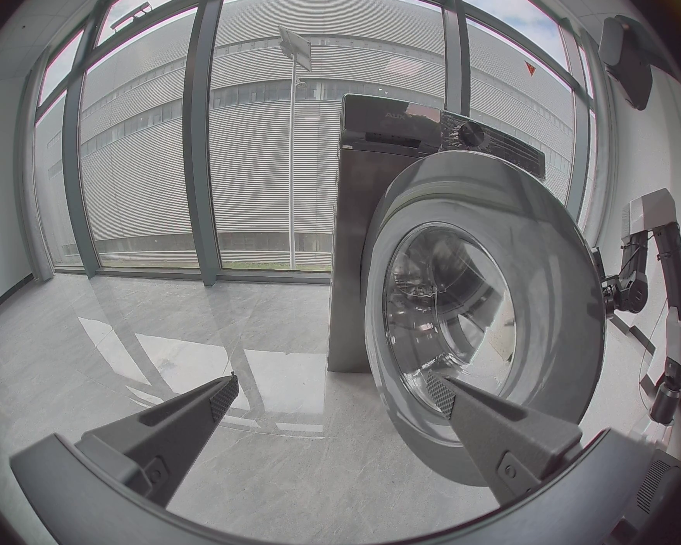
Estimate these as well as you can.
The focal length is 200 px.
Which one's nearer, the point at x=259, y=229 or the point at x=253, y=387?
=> The point at x=253, y=387
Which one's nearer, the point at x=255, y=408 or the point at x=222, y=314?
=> The point at x=255, y=408
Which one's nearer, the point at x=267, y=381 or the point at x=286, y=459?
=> The point at x=286, y=459
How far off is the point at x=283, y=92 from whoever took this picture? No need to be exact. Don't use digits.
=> Eight hundred seventy-two millimetres
